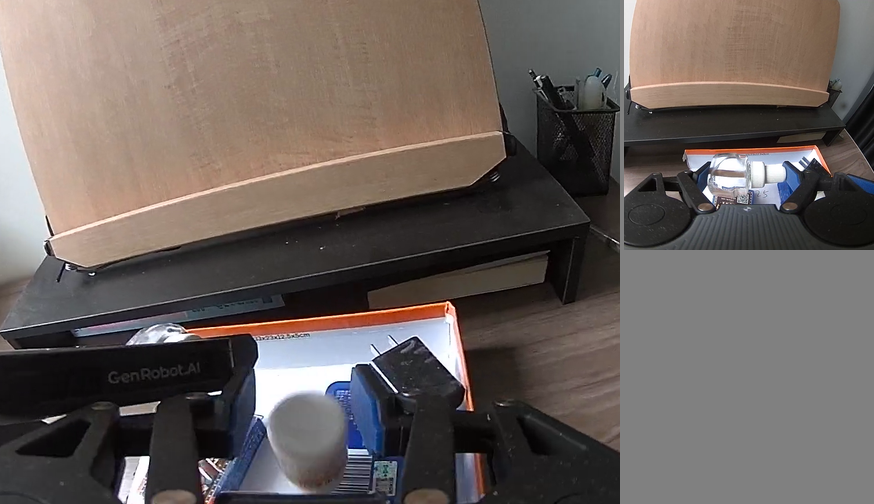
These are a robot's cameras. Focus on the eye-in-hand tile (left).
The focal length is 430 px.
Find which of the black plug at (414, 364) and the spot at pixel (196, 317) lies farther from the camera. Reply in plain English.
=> Between the black plug at (414, 364) and the spot at pixel (196, 317), the more distant from the lens is the spot at pixel (196, 317).
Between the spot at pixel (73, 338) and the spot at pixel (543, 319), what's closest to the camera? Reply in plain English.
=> Between the spot at pixel (73, 338) and the spot at pixel (543, 319), the lens is nearest to the spot at pixel (543, 319).
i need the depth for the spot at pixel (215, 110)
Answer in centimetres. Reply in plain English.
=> From the lens, the spot at pixel (215, 110) is about 29.9cm away.
